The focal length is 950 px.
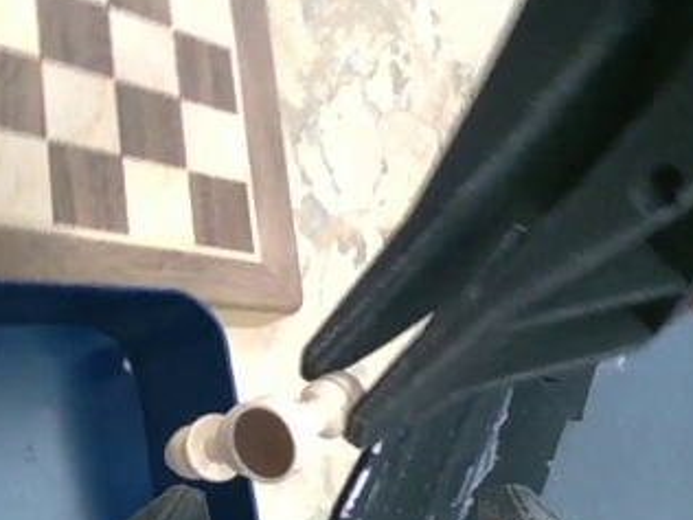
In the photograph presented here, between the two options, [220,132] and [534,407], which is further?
[534,407]

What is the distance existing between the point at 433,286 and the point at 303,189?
270 millimetres

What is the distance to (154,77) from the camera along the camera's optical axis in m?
0.381

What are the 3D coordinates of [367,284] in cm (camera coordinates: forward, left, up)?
(19.4, -0.5, -0.5)

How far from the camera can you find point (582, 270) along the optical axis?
0.576 feet

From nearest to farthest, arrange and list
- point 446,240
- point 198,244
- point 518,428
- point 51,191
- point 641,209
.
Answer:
point 641,209
point 446,240
point 51,191
point 198,244
point 518,428

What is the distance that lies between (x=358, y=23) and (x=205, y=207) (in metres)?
0.199

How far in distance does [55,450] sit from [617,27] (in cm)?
24.1

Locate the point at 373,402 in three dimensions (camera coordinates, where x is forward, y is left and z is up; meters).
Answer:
(0.190, -0.006, -0.029)

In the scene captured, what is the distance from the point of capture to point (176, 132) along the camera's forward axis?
0.380 m

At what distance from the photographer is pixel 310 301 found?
0.441 metres

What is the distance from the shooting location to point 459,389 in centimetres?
20.1

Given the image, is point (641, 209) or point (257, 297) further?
point (257, 297)

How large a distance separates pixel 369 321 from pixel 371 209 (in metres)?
0.302

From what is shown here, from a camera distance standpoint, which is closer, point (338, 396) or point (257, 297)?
point (338, 396)

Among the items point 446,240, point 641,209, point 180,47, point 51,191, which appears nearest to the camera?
point 641,209

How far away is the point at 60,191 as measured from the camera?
33.4 centimetres

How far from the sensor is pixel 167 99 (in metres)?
0.383

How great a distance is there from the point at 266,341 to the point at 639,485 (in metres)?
0.306

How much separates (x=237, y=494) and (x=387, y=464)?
0.457 ft

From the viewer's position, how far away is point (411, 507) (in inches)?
17.38

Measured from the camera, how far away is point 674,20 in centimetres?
17.4

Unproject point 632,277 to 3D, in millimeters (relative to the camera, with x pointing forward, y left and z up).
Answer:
(196, -60, -4)
